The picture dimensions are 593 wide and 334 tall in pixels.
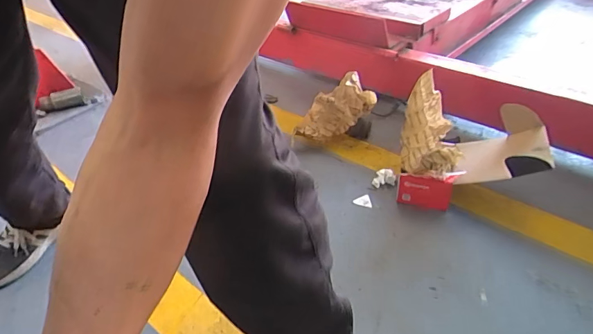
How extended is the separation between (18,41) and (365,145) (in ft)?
2.942

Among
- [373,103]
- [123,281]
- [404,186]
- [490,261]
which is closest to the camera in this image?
[123,281]

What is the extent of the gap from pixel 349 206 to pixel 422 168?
0.206 metres

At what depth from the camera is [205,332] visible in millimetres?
786

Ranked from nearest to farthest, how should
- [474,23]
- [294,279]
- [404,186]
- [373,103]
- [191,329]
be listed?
[294,279] → [191,329] → [404,186] → [373,103] → [474,23]

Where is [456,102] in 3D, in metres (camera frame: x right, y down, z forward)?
(0.475, -0.191, 1.244)

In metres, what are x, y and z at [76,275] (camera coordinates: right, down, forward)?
(-0.154, 0.076, 0.293)

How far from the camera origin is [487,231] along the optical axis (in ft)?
3.121

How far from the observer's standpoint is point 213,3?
220 mm

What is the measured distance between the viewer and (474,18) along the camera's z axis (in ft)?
5.110

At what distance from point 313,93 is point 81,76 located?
972 millimetres

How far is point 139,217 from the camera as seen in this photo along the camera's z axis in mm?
295

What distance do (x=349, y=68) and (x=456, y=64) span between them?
360 millimetres

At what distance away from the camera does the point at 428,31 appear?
1.325 meters

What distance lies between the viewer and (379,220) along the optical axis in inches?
39.09

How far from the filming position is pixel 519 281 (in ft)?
2.697

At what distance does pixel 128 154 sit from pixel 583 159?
113.6 cm

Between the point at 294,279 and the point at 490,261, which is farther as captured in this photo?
the point at 490,261

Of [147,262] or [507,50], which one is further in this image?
[507,50]

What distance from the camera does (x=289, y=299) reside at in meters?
0.448

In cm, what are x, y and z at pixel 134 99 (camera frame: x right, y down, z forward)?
(-10.6, -4.4, 27.4)

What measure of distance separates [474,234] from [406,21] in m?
0.711
